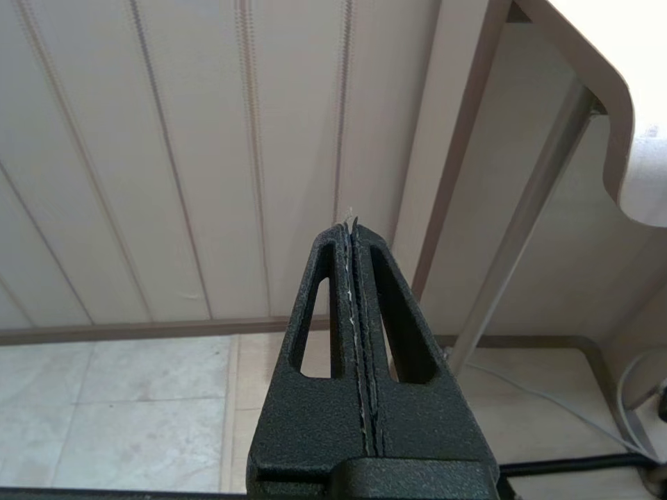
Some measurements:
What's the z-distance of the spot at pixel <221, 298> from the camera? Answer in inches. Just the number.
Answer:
34.9
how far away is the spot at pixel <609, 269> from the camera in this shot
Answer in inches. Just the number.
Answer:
33.1
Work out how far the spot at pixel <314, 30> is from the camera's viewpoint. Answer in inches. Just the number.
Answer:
21.5
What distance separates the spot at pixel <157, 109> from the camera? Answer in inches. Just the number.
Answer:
23.5
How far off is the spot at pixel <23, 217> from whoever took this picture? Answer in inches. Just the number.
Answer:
27.6
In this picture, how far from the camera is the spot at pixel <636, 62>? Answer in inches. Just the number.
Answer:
9.8
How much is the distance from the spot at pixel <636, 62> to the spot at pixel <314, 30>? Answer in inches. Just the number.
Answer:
15.2
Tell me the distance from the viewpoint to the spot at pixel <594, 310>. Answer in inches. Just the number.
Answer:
36.8
